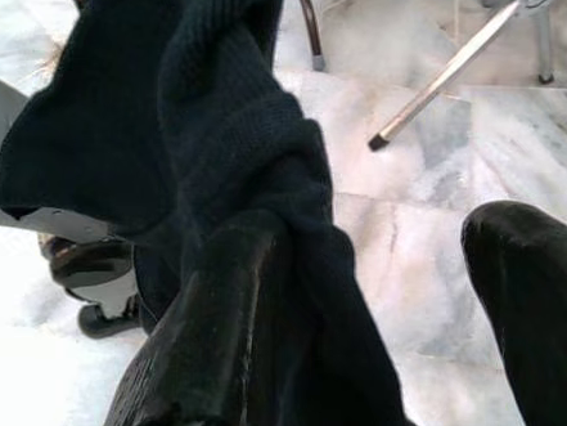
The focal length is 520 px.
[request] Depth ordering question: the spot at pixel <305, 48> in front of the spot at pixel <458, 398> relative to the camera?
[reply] Nope.
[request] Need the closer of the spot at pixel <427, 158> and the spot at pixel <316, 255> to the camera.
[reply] The spot at pixel <316, 255> is nearer.
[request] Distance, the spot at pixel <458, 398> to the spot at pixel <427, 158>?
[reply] I get 439 millimeters.
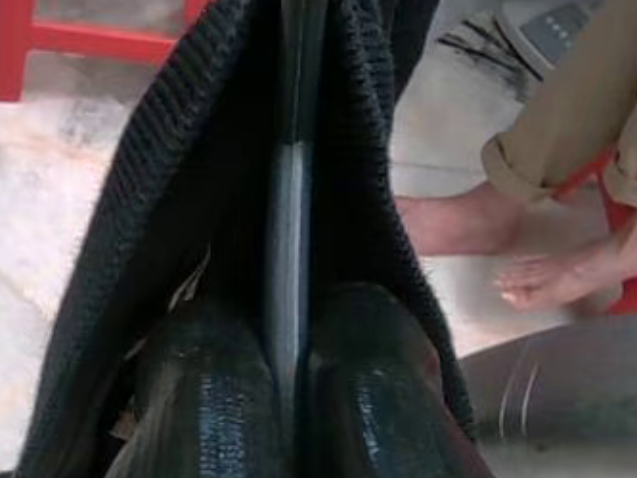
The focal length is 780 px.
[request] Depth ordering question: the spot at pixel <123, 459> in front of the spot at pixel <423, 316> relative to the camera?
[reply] Yep.
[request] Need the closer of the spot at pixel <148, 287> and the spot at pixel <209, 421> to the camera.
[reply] The spot at pixel <209, 421> is nearer.
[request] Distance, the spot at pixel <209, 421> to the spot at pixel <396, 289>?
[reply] I get 39 millimeters.
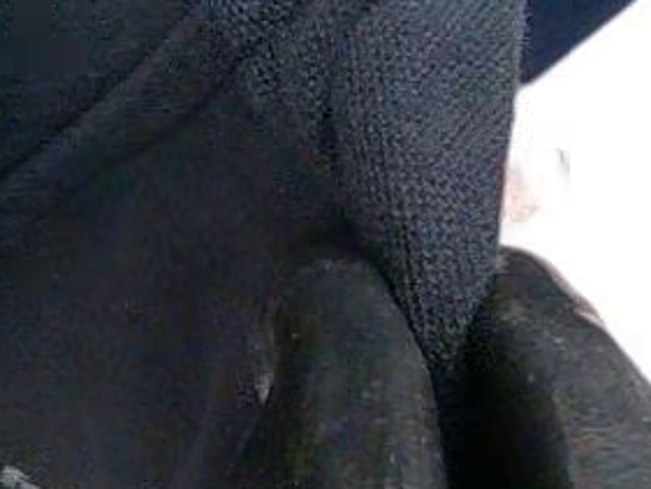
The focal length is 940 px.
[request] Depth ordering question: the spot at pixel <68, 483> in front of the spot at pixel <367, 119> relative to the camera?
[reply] Nope.
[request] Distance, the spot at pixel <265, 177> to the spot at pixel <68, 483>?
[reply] I get 84 millimeters.
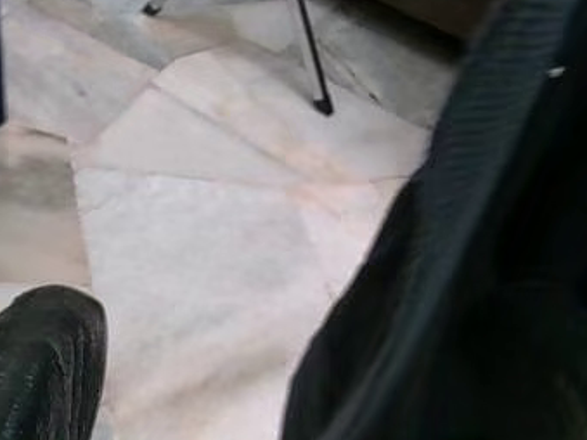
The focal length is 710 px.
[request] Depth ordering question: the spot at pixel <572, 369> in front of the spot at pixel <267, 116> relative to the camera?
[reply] Yep.
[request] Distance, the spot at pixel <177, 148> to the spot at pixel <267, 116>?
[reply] I get 177 millimeters.
